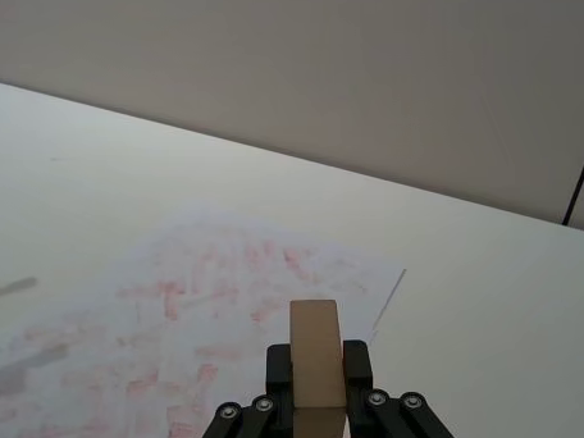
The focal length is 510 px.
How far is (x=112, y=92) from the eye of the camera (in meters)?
0.683

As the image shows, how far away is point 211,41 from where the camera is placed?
1.929 ft

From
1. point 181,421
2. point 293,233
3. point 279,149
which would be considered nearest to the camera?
point 181,421

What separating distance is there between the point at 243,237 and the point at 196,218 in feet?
0.174

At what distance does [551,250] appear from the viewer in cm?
44.5

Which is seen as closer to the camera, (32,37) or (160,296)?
(160,296)

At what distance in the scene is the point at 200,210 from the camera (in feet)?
1.544

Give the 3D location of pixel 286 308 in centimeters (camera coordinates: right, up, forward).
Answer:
(-0.4, -6.4, 36.2)

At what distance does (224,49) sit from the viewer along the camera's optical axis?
585 mm

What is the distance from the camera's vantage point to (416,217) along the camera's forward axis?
484 millimetres

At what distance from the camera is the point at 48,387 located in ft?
0.957

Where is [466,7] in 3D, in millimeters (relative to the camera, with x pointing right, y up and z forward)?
(161, 196, 461)

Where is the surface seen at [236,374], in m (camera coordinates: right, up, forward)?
(-0.034, -0.095, 0.307)

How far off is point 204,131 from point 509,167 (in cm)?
36.6

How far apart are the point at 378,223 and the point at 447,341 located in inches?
6.06

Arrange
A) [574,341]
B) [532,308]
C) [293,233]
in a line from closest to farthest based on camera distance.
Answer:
1. [574,341]
2. [532,308]
3. [293,233]

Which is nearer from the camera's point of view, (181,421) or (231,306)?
(181,421)

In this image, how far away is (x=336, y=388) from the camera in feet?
0.511

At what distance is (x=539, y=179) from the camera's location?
0.497 metres

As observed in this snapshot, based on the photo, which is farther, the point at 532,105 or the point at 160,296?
the point at 532,105

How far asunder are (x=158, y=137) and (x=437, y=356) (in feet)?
1.411

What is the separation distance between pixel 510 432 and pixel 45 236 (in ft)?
1.233

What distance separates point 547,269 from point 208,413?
306 mm
